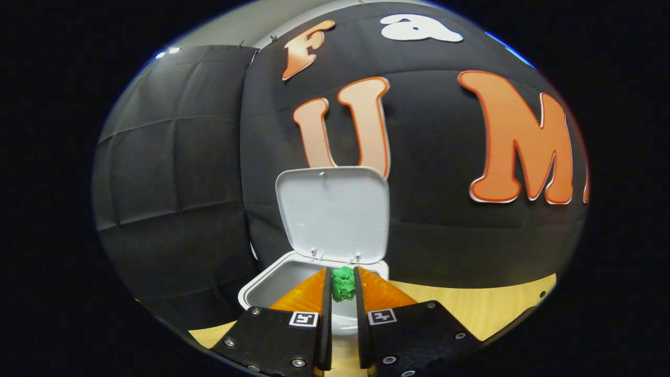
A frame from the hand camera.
the white desktop garbage bin near <272, 285> distance to camera (inches) ... 10
the point at <381, 150> camera depth (inches) ... 14
the point at <352, 202> depth from viewpoint (inches) ... 10
